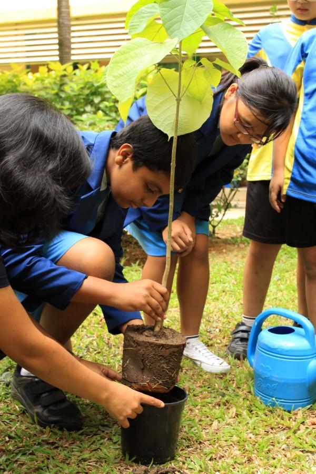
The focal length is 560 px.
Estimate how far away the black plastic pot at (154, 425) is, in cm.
182.1
